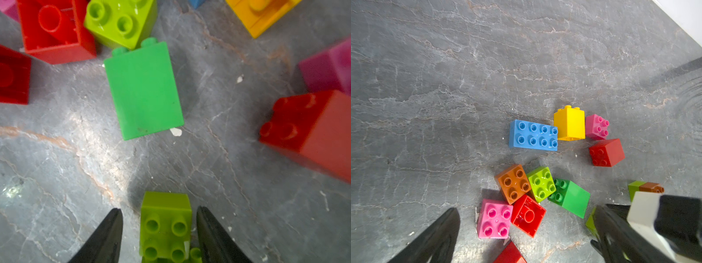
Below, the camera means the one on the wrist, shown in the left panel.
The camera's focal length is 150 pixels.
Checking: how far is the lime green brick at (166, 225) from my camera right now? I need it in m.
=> 0.090
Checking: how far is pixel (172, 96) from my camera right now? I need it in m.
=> 0.072
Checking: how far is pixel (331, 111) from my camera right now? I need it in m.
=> 0.079
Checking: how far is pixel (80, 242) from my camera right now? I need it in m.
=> 0.108
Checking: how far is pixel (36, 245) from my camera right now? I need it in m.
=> 0.105
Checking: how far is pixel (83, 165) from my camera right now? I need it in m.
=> 0.102
